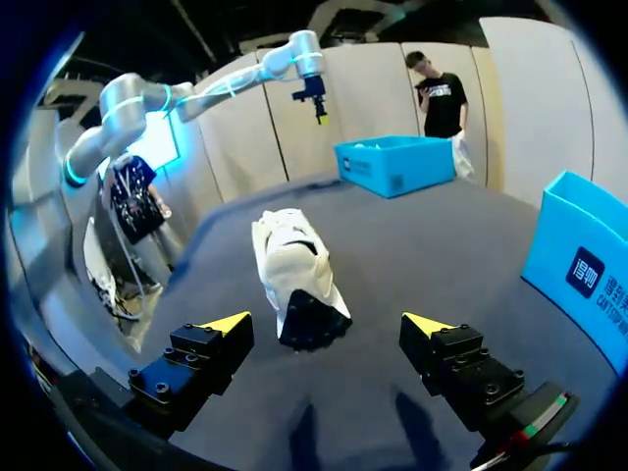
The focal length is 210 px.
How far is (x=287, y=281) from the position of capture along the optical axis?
7.41 inches

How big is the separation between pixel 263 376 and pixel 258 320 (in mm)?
93

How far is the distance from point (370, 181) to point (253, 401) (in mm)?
611

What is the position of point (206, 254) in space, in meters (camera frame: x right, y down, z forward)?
(-0.331, 0.036, 0.497)

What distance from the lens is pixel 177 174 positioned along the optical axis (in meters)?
1.552

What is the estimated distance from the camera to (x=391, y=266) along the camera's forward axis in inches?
12.51

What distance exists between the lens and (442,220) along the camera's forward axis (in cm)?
40.2

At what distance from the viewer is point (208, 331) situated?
78mm

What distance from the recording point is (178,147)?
4.742 feet

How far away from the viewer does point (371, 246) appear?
0.376m

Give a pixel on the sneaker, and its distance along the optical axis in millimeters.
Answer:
(290,264), 187 millimeters

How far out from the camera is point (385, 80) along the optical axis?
59.78 inches

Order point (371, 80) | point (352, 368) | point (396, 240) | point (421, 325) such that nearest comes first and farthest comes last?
1. point (421, 325)
2. point (352, 368)
3. point (396, 240)
4. point (371, 80)

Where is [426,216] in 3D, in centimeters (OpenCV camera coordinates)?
(22.5, -5.7, 43.0)

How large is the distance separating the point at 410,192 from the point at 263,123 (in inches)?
58.66

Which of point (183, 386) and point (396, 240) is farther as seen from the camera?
point (396, 240)

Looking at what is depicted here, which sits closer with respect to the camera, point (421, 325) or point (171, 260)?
point (421, 325)

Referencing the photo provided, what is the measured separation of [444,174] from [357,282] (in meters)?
0.533
